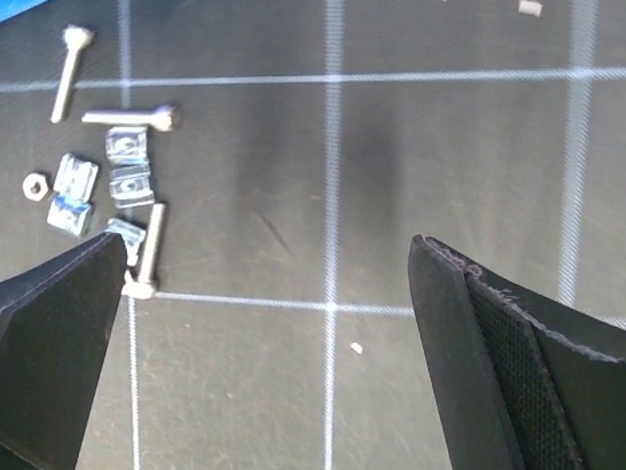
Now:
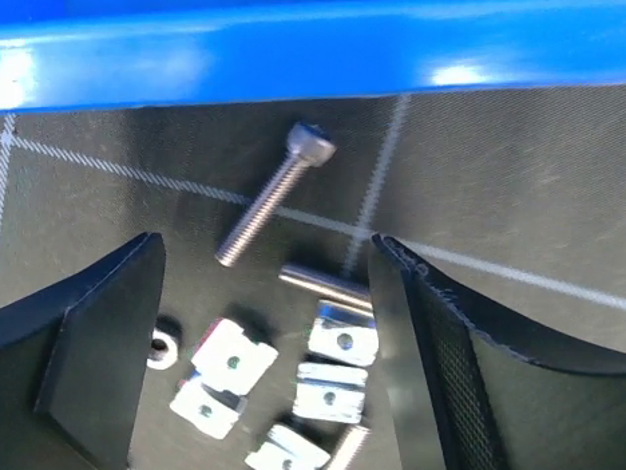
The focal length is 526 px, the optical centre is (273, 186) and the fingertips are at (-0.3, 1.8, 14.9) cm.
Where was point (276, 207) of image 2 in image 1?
[73, 82]
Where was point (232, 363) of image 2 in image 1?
[73, 181]
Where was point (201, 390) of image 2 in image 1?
[64, 208]
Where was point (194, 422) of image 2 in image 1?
[64, 228]
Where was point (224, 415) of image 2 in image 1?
[79, 219]
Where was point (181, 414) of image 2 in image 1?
[55, 225]
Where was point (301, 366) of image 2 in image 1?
[113, 172]
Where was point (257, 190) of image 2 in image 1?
[59, 75]
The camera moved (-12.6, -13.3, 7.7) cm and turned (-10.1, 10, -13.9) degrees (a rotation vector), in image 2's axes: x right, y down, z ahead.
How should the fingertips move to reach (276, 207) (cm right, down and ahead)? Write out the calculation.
Same point in image 1: (73, 82)
Lens distortion: small
Without the rotation = (73, 82) rotated by (10.1, -10, 13.9) degrees = (-8, -98)
Shift in y = -98 - 207 = -305 px
Pixels from centre = -98 - 186 = -284 px
Depth = (focal length * move down - pixels from centre * move ahead) / shift = (526 * (-13.3) - (-284) * 7.7) / (-305) = (-6995.8 - (-2186.8)) / (-305) = -4809 / (-305) = 15.8 cm
Right of the camera = (x - centre x) * depth / focal length = (276 - 273) * 15.8 / 526 = 0.1 cm
Down from the camera = (y - centre y) * depth / focal length = (207 - 186) * 15.8 / 526 = 0.6 cm
From the fingertips = (right, down, depth) - fingertips = (0.1, 0.6, 15.8) - (-0.3, 1.8, 14.9) = (0.4, -1.2, 0.9) cm
Would the fingertips close on that exact spot? maybe
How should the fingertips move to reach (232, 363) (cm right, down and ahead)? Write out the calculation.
Same point in image 1: (73, 181)
Lens distortion: small
Without the rotation = (73, 181) rotated by (10.1, -10, 13.9) degrees = (-27, 17)
Shift in y = 17 - 363 = -346 px
Pixels from centre = 17 - 186 = -169 px
Depth = (focal length * move down - pixels from centre * move ahead) / shift = (526 * (-13.3) - (-169) * 7.7) / (-346) = (-6995.8 - (-1301.3)) / (-346) = -5694.5 / (-346) = 16.5 cm
Right of the camera = (x - centre x) * depth / focal length = (232 - 273) * 16.5 / 526 = -1.3 cm
Down from the camera = (y - centre y) * depth / focal length = (363 - 186) * 16.5 / 526 = 5.6 cm
From the fingertips = (right, down, depth) - fingertips = (-1.3, 5.6, 16.5) - (-0.3, 1.8, 14.9) = (-1.0, 3.8, 1.6) cm
Would the fingertips close on that exact spot? no
